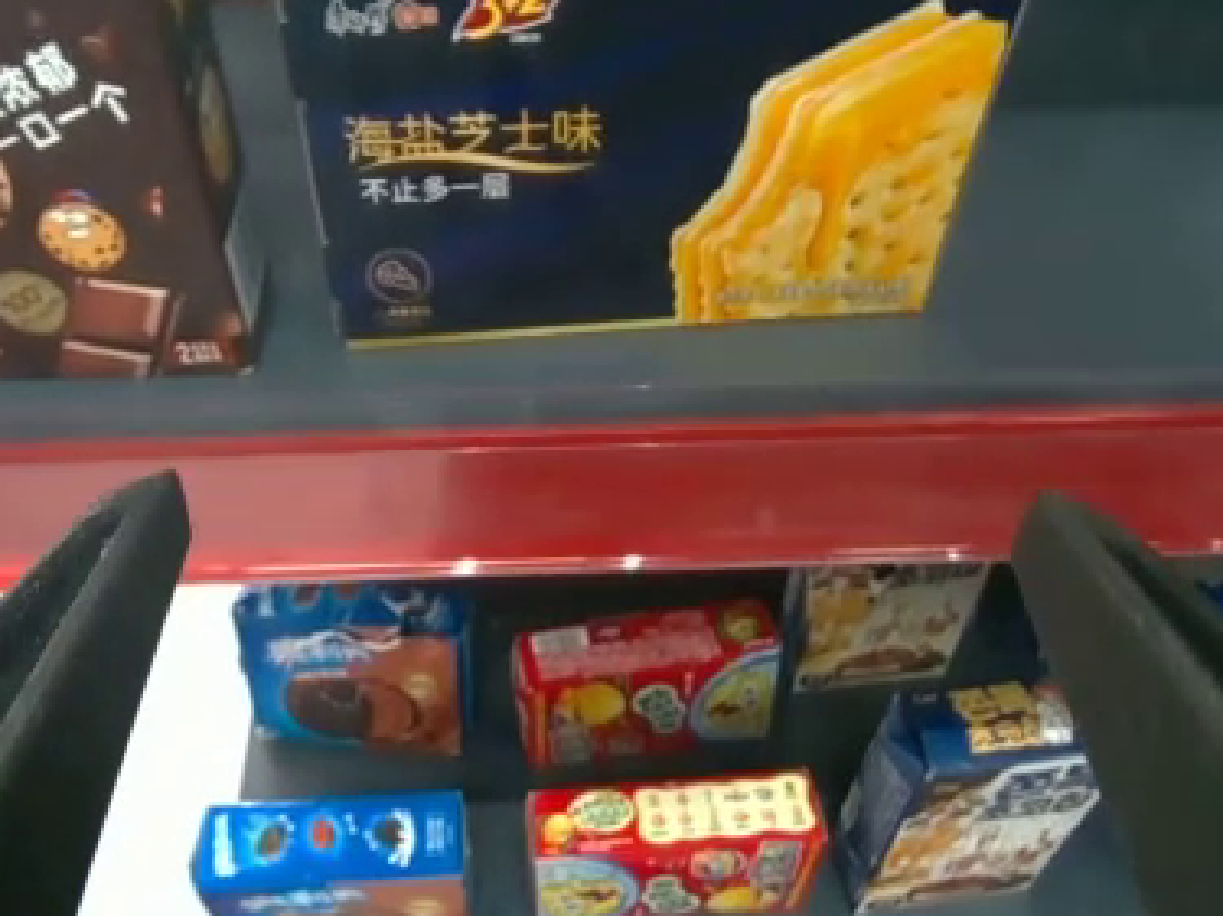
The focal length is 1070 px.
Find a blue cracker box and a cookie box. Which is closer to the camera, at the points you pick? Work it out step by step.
Blue cracker box: pixel (331, 875), depth ≈ 51.5 cm
Cookie box: pixel (353, 647), depth ≈ 60.2 cm
Comparison: 51.5 < 60.2
Closer: blue cracker box
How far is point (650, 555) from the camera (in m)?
0.287
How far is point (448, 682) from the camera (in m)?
0.610
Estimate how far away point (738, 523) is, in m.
0.281
